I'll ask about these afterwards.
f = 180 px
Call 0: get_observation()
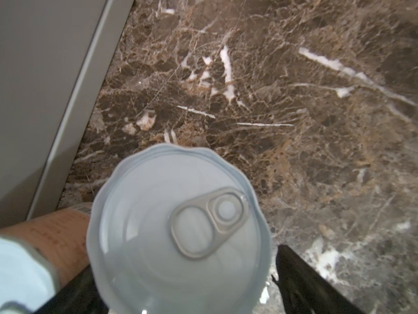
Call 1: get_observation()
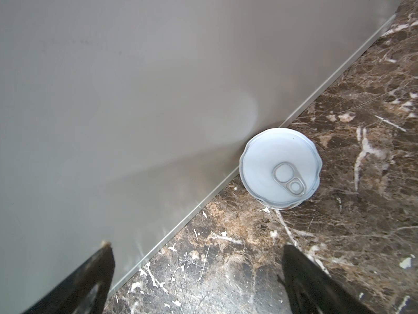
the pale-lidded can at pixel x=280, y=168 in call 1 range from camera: 17.9 centimeters
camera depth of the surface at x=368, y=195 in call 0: 12.9 centimeters
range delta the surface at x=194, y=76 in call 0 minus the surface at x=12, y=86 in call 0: 5.3 centimeters
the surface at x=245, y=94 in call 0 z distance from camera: 13.2 centimeters
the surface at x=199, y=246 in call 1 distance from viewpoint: 24.3 centimeters
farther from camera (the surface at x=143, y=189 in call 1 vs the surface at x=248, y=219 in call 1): the surface at x=248, y=219 in call 1
